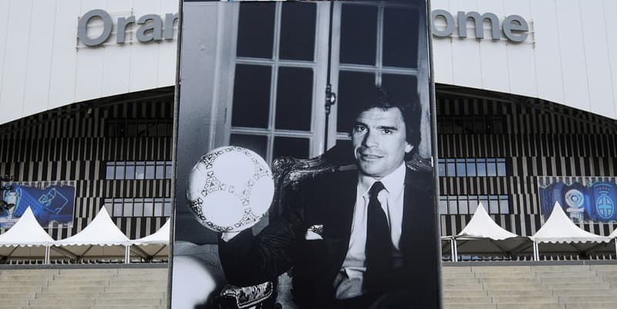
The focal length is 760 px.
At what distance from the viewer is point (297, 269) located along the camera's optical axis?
816cm

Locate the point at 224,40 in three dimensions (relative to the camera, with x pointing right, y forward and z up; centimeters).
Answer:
(-94, 846, 126)

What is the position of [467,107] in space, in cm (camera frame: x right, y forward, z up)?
(704, 3375, 206)

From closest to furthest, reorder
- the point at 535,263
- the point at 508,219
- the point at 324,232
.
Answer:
the point at 324,232, the point at 535,263, the point at 508,219

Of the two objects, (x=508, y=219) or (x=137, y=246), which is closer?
(x=137, y=246)

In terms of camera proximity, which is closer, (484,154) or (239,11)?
(239,11)

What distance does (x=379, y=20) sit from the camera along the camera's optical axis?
8.57 meters

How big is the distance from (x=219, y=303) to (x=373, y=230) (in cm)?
183

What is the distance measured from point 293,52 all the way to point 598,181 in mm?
27668

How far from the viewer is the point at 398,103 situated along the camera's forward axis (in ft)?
28.0

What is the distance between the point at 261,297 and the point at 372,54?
115 inches

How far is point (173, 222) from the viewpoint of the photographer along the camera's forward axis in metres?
8.22

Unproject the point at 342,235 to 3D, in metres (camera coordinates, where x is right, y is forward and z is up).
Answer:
(0.36, 8.20, -0.87)

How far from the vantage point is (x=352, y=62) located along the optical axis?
8461 mm

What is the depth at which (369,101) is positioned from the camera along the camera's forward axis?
27.8 ft

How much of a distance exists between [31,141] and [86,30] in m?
7.14

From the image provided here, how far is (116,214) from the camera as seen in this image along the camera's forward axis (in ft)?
109

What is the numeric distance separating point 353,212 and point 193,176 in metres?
1.79

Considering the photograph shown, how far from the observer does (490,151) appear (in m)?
33.5

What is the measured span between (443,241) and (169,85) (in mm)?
11816

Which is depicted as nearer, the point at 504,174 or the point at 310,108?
the point at 310,108

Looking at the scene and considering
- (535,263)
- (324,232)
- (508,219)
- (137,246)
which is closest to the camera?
(324,232)

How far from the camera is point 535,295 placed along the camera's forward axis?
67.2 feet
